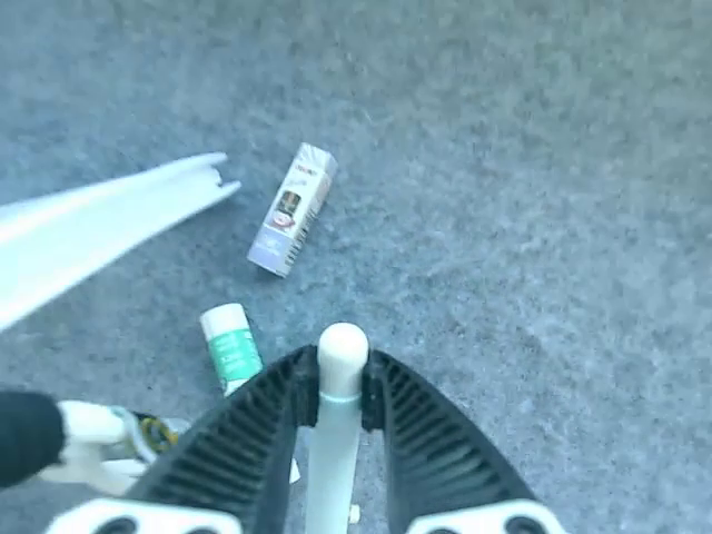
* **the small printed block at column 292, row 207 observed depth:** 23 cm
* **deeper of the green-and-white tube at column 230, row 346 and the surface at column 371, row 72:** the surface at column 371, row 72
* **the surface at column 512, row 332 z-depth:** 22 cm
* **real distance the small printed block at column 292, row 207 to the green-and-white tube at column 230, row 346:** 7 cm
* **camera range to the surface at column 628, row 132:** 23 cm
